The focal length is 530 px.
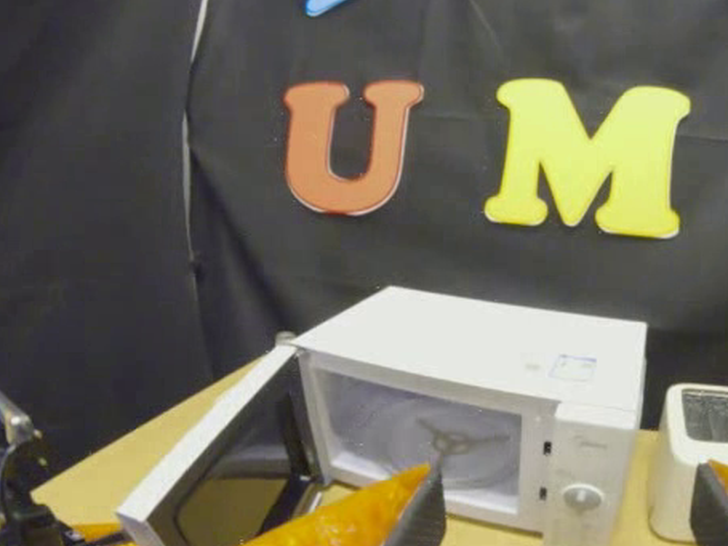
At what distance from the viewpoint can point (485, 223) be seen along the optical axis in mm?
961

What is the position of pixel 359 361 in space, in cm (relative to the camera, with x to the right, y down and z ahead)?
(-0.9, 11.3, 58.8)

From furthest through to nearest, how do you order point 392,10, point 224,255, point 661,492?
point 224,255 > point 392,10 > point 661,492

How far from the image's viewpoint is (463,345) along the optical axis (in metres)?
0.603

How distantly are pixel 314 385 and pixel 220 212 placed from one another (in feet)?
2.031

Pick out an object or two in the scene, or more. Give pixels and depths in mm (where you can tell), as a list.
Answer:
- cream toaster [708,453]
- white box-shaped microwave oven [498,405]: 502 mm

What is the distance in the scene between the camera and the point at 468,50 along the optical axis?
918mm

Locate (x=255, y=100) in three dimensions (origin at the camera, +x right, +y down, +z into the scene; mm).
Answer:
(-252, -392, 1000)

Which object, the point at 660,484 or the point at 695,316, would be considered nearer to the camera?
the point at 660,484

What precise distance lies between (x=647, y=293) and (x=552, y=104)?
44.2 centimetres

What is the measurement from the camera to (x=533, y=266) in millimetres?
928

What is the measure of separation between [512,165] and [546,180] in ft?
0.236

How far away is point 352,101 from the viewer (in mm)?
993

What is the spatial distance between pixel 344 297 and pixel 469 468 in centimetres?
51.7

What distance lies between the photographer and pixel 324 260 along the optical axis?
1078mm

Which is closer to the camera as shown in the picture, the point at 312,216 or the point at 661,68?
the point at 661,68

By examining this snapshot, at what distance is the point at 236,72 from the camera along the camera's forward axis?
3.243 ft

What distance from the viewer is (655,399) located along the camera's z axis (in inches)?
32.74
